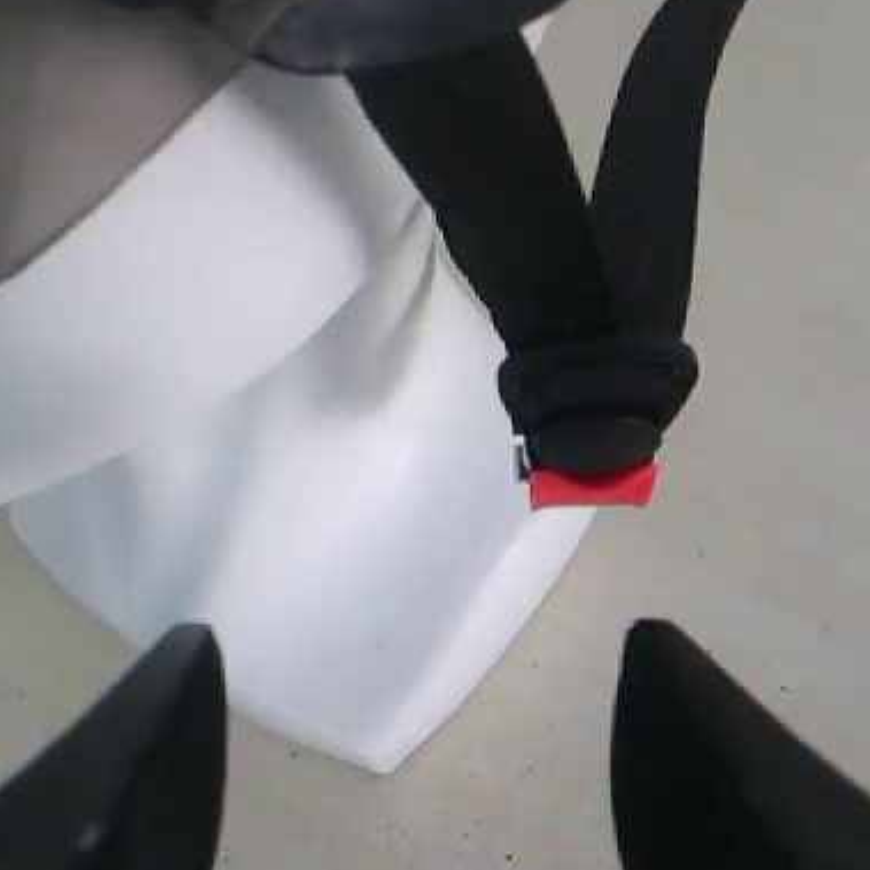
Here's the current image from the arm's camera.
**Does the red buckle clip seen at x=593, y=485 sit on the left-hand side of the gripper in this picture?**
no

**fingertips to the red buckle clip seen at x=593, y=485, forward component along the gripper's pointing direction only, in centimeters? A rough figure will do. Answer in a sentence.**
The forward distance from the fingertips along the gripper's pointing direction to the red buckle clip seen at x=593, y=485 is 8 centimeters.

